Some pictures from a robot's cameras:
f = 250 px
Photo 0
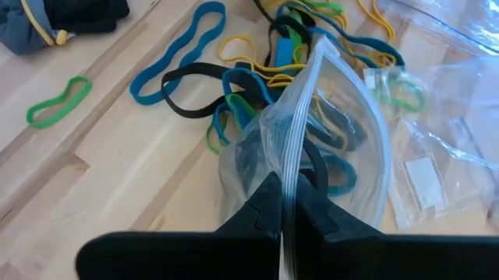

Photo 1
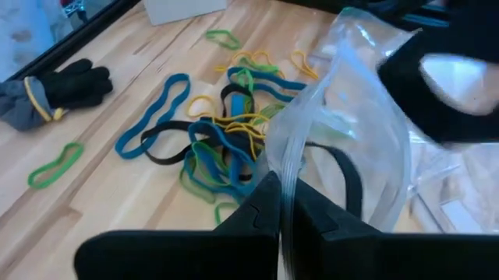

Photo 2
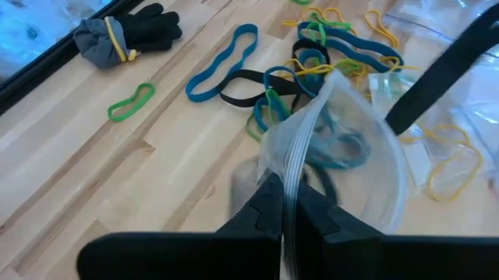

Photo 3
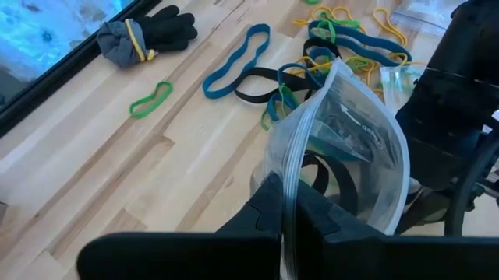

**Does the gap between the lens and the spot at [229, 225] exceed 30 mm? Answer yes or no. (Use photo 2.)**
Yes.

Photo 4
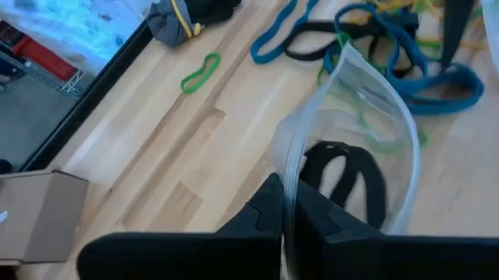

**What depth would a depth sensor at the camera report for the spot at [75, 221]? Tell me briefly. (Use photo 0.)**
230 mm or so.

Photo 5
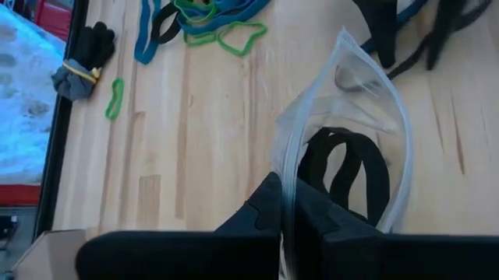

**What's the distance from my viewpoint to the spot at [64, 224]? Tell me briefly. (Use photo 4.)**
Looks like 310 mm.

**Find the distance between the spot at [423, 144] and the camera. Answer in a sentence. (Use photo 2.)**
It's roughly 300 mm from the lens.

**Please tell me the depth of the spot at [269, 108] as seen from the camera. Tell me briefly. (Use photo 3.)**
336 mm, roughly.

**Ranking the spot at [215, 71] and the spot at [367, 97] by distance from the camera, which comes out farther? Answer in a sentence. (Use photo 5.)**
The spot at [215, 71] is farther.

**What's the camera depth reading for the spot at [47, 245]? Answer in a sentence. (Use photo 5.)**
I'd estimate 351 mm.

